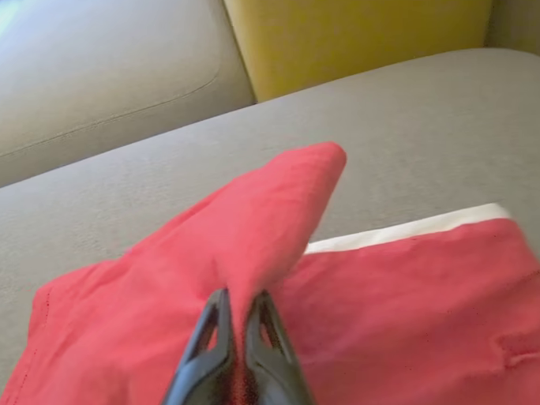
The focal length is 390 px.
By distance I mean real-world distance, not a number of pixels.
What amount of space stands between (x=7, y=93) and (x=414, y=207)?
2.170ft

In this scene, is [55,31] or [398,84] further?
[55,31]

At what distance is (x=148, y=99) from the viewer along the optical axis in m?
0.56

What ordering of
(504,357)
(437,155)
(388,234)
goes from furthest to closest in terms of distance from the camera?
1. (437,155)
2. (388,234)
3. (504,357)

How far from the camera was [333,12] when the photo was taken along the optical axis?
0.48 m

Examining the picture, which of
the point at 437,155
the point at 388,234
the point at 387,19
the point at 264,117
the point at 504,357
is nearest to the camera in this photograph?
the point at 504,357

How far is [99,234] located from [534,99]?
376 millimetres

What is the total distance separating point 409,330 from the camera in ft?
0.64

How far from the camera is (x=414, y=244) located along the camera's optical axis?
237mm

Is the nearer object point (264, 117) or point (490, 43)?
point (264, 117)

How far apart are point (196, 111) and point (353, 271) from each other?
0.40m

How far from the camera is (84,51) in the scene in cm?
68.8

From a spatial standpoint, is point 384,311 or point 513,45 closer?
point 384,311

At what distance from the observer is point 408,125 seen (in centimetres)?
35.0

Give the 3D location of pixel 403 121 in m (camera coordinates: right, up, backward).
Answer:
(0.112, 0.066, -0.357)

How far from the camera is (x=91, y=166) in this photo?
0.41 m

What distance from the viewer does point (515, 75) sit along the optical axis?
38.8cm

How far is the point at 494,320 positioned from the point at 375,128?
7.87 inches

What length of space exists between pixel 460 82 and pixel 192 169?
25.9cm

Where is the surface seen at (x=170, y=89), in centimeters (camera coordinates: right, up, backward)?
(-14.0, 15.7, -56.9)

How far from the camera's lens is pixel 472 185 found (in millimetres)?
284

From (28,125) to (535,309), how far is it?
0.63 m

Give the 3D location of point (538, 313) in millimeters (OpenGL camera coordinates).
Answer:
(132, -55, -196)
